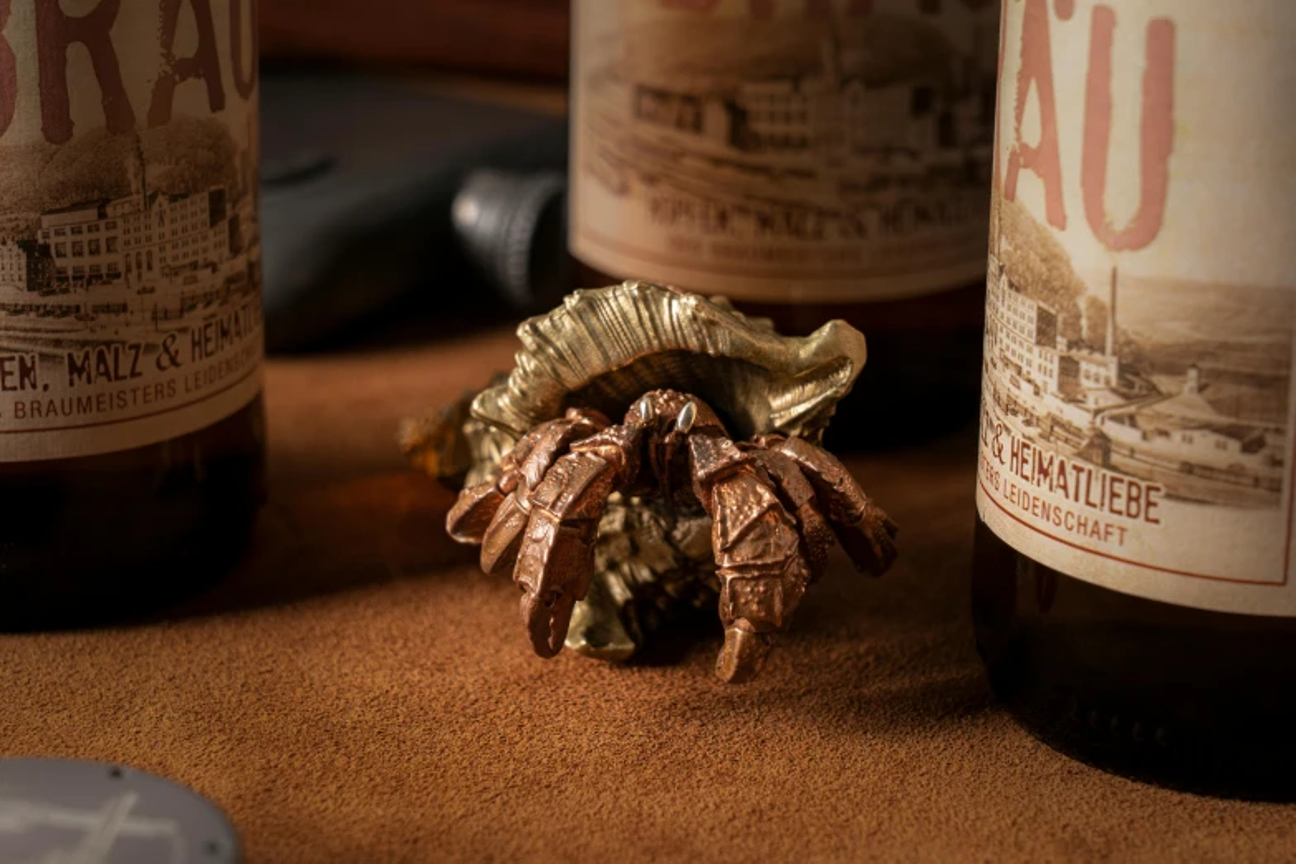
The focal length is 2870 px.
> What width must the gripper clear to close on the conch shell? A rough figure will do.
0.06 meters.
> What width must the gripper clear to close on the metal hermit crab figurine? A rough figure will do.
0.06 meters.
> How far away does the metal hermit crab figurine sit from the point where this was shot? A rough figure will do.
0.36 meters.
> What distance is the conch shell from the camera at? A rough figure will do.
0.37 meters.
